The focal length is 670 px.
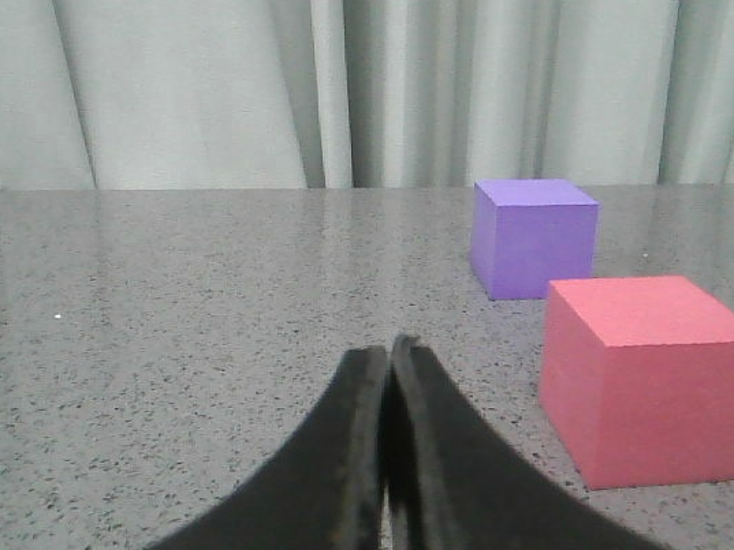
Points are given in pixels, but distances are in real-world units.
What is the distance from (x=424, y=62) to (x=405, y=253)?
0.239 metres

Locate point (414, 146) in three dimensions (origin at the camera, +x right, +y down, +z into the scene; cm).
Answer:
(4.7, -12.7, 65.5)

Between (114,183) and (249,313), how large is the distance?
334 millimetres

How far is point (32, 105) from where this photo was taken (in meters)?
0.606

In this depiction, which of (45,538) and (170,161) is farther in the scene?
(170,161)

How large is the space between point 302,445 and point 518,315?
314mm

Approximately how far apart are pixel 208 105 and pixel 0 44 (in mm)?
177

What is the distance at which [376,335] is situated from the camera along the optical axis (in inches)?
14.30

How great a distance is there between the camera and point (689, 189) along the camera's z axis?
0.641m

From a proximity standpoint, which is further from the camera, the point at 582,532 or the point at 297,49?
the point at 297,49

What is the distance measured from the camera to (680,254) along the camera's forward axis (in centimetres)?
47.5

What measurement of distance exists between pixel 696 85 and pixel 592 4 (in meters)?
0.135

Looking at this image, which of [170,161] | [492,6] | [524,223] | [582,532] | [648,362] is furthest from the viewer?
[170,161]

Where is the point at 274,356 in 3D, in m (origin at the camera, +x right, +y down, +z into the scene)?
(-0.047, 0.041, 0.341)

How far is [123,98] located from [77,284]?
257mm

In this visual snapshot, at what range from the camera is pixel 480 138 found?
2.120ft

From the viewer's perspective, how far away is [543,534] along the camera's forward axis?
64mm

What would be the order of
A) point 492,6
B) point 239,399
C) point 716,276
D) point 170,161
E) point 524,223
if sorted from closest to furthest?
point 239,399, point 524,223, point 716,276, point 492,6, point 170,161

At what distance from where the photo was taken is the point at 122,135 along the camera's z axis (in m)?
0.633

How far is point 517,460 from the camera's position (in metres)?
0.080

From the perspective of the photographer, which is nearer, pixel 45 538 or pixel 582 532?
pixel 582 532

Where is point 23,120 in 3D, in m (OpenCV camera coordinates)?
(-0.309, -0.140, 0.611)

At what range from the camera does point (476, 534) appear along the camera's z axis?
6.4 cm
